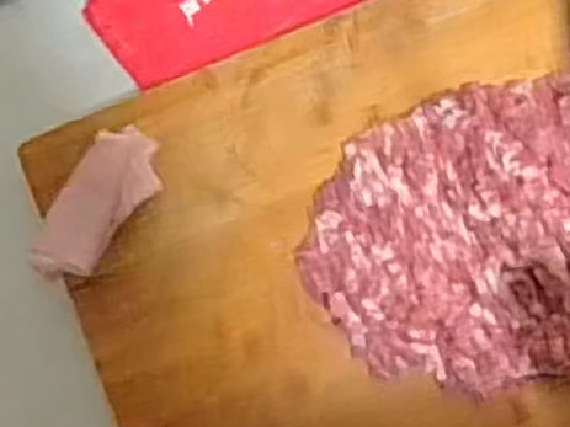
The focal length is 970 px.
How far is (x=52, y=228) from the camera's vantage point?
0.67m

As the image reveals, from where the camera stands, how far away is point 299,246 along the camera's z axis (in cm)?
67.3

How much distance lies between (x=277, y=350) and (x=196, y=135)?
160 mm

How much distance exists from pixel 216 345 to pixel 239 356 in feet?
0.06

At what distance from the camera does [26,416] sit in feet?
2.35

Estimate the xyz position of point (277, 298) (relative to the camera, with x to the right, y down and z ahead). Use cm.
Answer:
(-0.4, 5.8, 67.2)

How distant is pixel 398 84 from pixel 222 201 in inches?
5.94

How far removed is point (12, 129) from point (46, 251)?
0.12 m

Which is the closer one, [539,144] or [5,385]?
[539,144]

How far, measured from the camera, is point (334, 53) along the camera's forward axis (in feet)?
2.29

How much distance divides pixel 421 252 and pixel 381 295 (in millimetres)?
40

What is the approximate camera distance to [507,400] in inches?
25.54

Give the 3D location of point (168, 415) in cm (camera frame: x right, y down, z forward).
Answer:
(-7.7, 13.4, 66.3)

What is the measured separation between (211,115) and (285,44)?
0.244ft

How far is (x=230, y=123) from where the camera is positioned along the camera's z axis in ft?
2.27

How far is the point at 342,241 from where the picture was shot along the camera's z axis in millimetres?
661

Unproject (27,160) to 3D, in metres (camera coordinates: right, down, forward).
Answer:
(-0.177, -0.037, 0.695)

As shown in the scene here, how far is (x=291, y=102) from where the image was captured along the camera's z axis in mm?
693

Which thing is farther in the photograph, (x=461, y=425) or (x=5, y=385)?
(x=5, y=385)

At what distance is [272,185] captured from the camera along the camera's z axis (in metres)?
0.68
